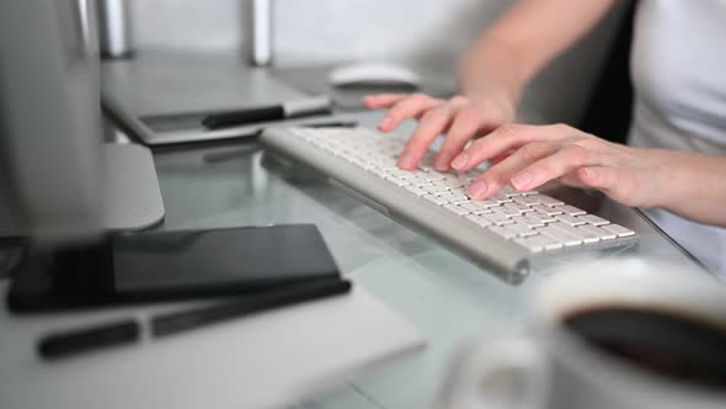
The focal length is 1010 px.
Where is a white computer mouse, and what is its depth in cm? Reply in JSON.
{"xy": [373, 75], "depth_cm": 85.5}
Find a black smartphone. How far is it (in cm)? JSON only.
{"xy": [172, 266], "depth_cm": 45.3}
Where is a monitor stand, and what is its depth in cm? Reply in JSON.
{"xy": [131, 187], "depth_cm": 55.3}
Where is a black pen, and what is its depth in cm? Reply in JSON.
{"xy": [183, 318], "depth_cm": 41.9}
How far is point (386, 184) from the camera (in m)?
0.554
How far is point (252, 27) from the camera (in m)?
0.907
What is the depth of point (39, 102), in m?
0.392
